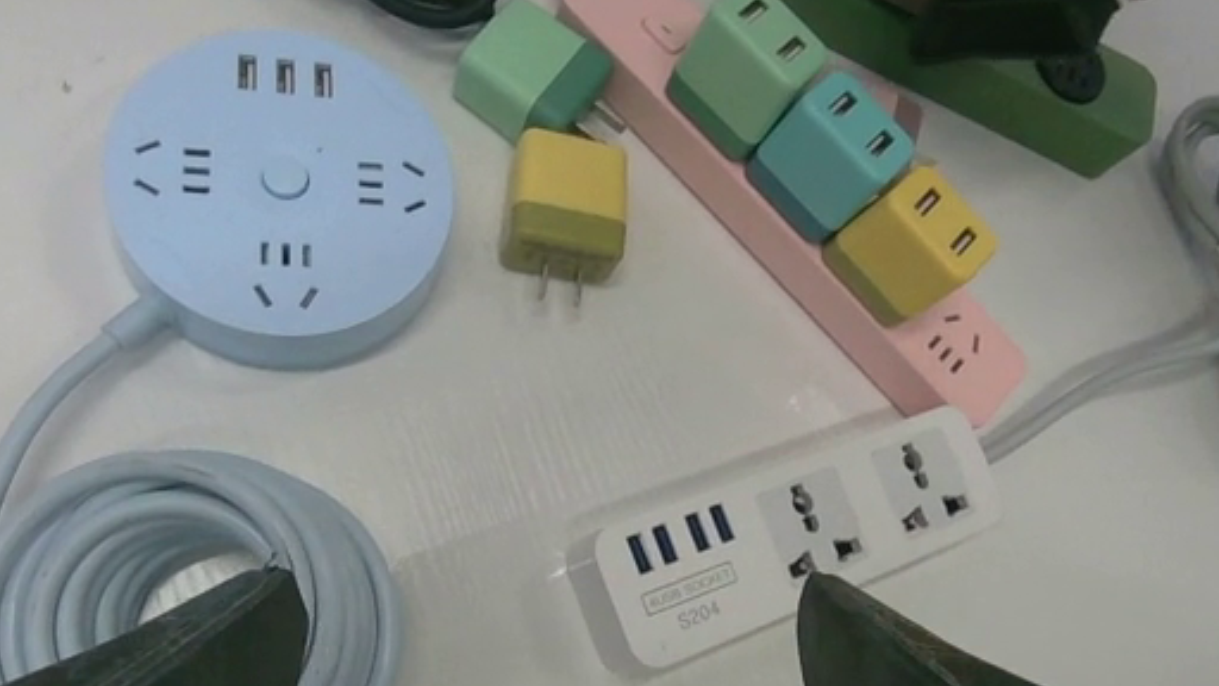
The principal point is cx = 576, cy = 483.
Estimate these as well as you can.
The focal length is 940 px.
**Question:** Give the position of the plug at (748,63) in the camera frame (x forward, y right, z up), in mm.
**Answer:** (303, 56, 137)

